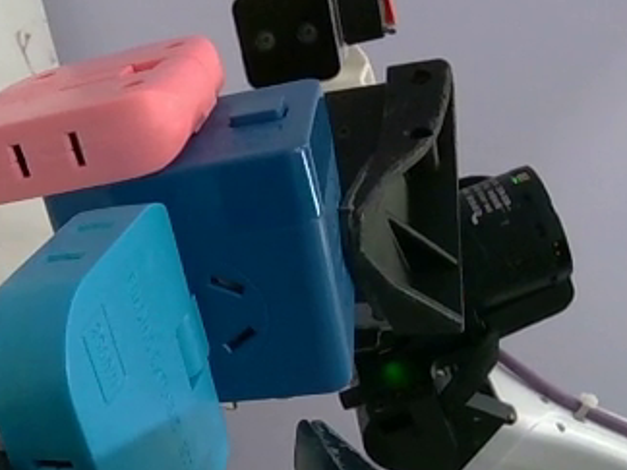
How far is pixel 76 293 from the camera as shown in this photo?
0.109m

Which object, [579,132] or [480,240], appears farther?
[579,132]

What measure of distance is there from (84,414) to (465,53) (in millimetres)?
752

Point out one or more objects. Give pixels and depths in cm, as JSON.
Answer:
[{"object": "light blue plug", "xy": [109, 418], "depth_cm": 11.4}]

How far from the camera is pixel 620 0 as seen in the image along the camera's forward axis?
801mm

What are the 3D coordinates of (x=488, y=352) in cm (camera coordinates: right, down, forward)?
(8.5, 5.9, 38.3)

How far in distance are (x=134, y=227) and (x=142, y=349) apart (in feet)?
0.071

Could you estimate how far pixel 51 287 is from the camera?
0.111 m

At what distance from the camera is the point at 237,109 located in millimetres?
177

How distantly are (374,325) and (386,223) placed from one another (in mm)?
56

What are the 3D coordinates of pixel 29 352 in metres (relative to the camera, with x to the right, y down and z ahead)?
(-0.041, 0.017, 0.105)

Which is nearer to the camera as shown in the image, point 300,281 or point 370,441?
point 300,281

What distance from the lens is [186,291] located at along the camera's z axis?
0.154 m

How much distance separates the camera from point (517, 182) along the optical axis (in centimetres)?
36.8

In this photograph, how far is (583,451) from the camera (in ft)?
1.375

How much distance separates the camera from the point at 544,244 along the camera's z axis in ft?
1.198

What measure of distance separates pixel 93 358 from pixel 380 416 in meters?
0.277

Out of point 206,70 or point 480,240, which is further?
point 480,240
